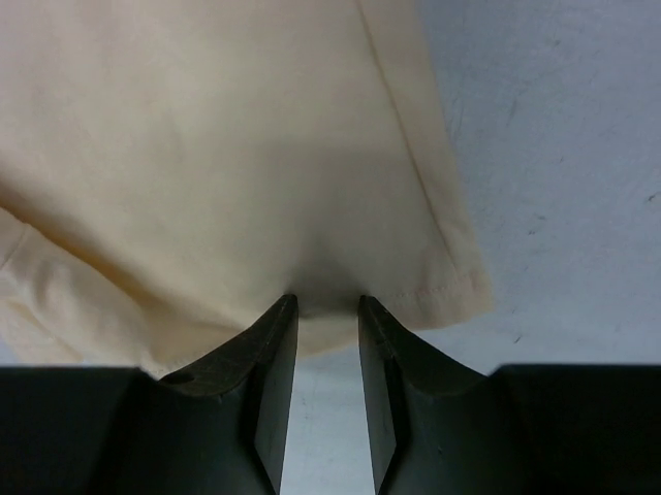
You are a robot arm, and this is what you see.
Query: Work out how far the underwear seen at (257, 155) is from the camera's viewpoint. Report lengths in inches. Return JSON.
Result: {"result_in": 4.6}
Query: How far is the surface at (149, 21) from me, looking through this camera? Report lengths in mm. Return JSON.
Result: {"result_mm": 98}
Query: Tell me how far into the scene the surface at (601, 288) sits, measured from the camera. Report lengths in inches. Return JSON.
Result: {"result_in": 5.8}
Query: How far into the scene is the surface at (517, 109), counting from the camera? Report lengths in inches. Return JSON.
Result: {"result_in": 4.4}
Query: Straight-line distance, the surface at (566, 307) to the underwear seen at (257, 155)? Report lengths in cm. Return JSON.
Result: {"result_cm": 12.6}
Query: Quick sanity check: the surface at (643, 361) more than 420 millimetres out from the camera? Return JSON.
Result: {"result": false}
